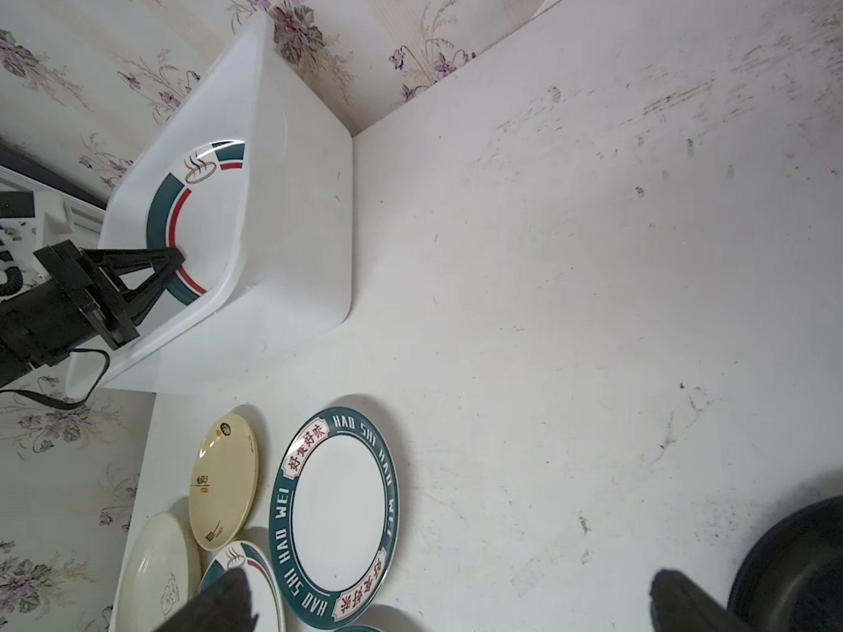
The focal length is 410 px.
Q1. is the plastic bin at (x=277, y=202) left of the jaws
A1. yes

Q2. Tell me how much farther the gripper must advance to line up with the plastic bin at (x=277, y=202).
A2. 12.8 in

